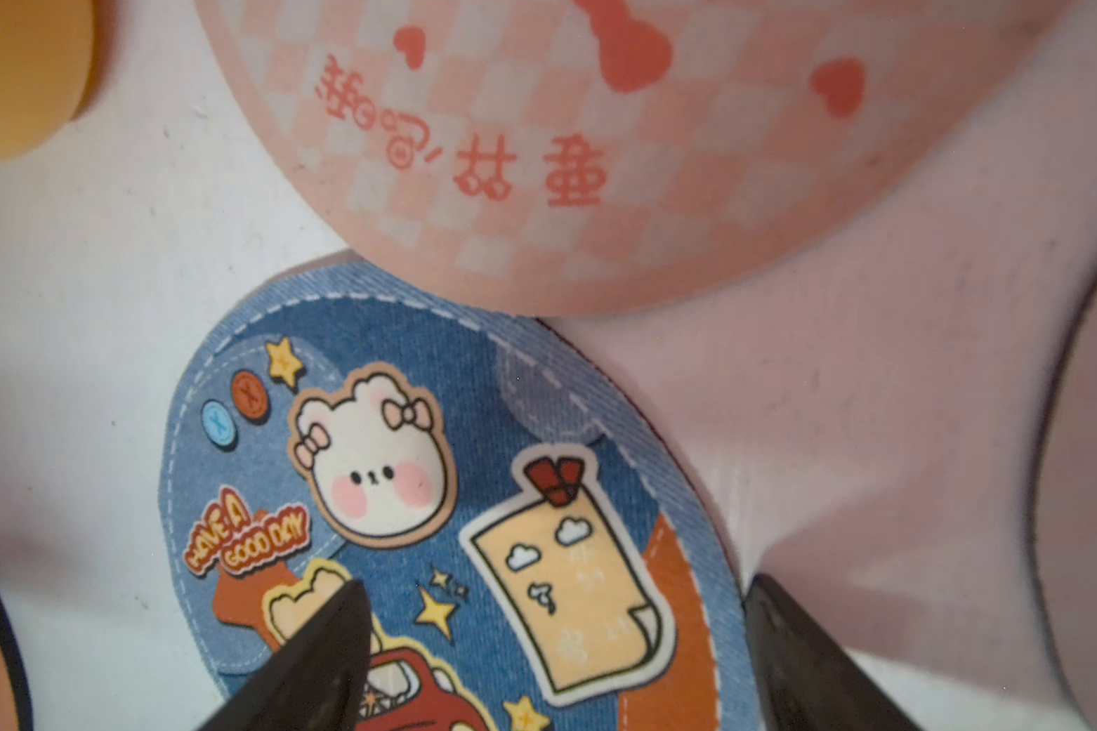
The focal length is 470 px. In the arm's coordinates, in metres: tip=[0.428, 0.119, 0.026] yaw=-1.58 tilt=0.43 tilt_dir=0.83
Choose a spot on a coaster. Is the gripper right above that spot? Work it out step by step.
Coaster: pixel (398, 443)
Spot straight below the gripper: (583, 572)
Offset right in the image: about -0.047 m
Offset up in the image: about 0.023 m
Image right, in the arm's axes = (cos(yaw), sin(yaw)) = (cos(-1.58), sin(-1.58)) = (-0.009, -1.000)
Image up, in the arm's axes = (-sin(yaw), cos(yaw)) = (1.000, -0.009)
Move = offset right * image right + offset up * image up = -0.047 * (-0.009, -1.000) + 0.023 * (1.000, -0.009) = (0.023, 0.047) m
New position = tip + move = (0.428, 0.119) + (0.023, 0.047) = (0.451, 0.166) m
Distance to move = sqrt(0.023^2 + 0.047^2) = 0.052 m
Lined up (within 0.02 m)? 0.052 >= 0.02, so no
